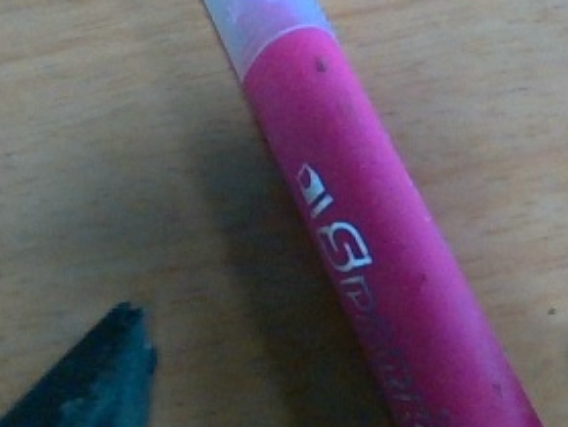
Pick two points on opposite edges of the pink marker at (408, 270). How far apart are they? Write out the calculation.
True size ≈ 1.4 cm
Edge pixels: (343, 306), (448, 250)
Apparent size = sqrt((448 - 343)^2 + (306 - 250)^2) = 119 px
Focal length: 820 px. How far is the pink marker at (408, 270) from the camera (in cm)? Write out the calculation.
Depth = focal length * true size / apparent size = 820 * 1.4 / 119 = 9.6 cm
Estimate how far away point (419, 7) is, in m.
0.127
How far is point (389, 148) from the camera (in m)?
0.103
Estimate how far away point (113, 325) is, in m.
0.094
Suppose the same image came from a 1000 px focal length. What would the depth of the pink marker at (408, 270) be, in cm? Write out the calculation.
Depth = focal length * true size / apparent size = 1000 * 1.4 / 119 = 11.8 cm
